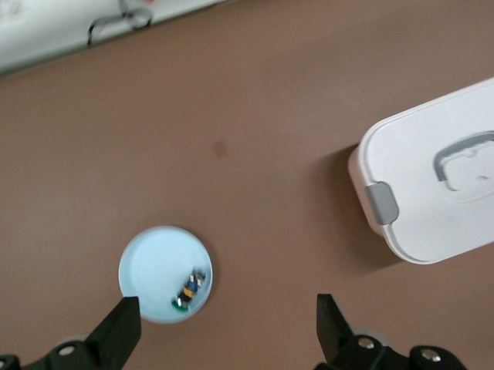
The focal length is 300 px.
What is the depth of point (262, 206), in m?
0.608
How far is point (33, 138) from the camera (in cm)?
60.6
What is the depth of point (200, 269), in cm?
60.4
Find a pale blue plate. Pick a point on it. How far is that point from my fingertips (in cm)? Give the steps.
Where the fingertips would meet: at (230, 301), depth: about 16.4 cm
Pale blue plate: at (158, 260), depth: about 60.4 cm
Forward = object depth - fingertip depth = 60.4 - 16.4 = 44.0 cm
Right of the fingertips: about -17.3 cm
Down from the fingertips: about 8.3 cm
Distance = sqrt(forward^2 + right^2 + down^2) = sqrt(44.0^2 + (-17.3)^2 + 8.3^2) = 48.0 cm
